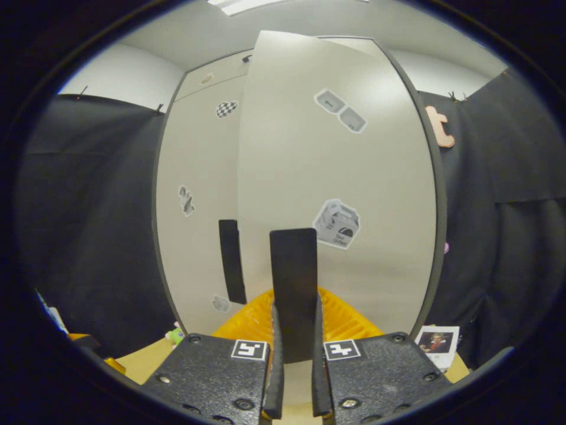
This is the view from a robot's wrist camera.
<question>Let me know the depth of the surface at (353, 194). Use inches.</question>
<answer>6.2 inches</answer>
<question>Let me know the depth of the surface at (214, 97). Use inches.</question>
<answer>11.8 inches</answer>
<question>Let me know the depth of the surface at (303, 176). Use inches.</question>
<answer>6.4 inches</answer>
<question>Let me know the depth of the surface at (354, 330). Use inches.</question>
<answer>2.8 inches</answer>
<question>Let me know the depth of the surface at (229, 232). Use inches.</question>
<answer>10.0 inches</answer>
<question>Let me know the depth of the surface at (275, 325). Use inches.</question>
<answer>3.4 inches</answer>
